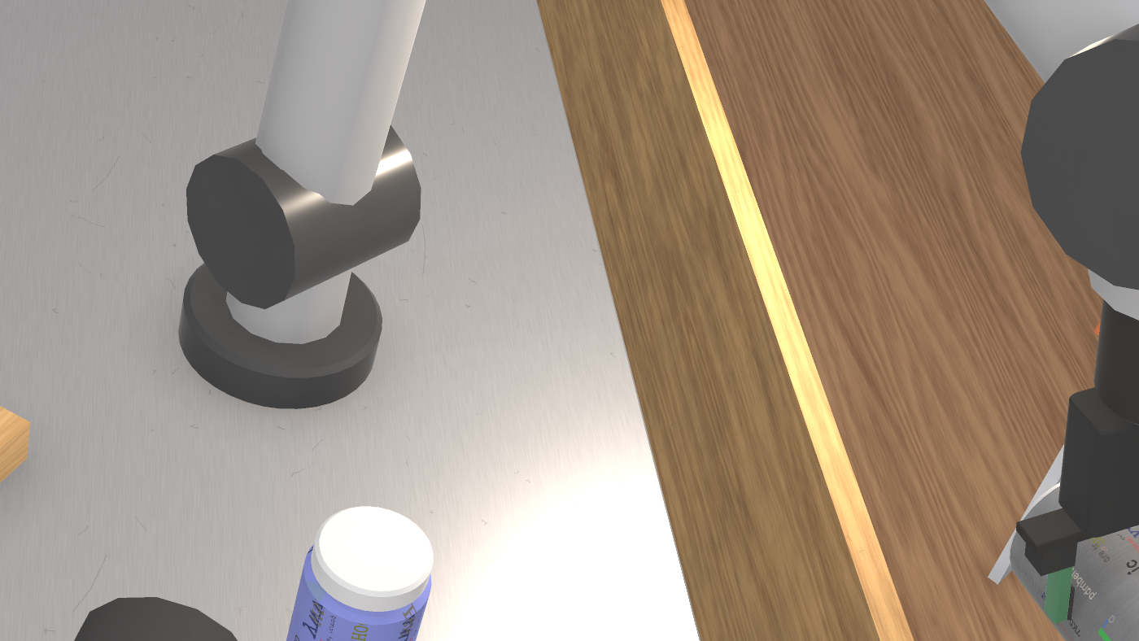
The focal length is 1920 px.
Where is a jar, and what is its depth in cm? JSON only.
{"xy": [364, 579], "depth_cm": 93.6}
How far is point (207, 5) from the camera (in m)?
1.54
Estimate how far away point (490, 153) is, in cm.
147.7
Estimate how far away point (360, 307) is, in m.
1.25
